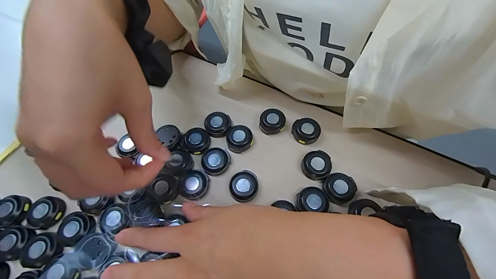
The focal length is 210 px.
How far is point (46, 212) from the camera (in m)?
0.206
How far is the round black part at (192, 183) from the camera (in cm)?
21.9
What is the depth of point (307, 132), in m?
0.234
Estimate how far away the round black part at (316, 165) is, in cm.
22.3
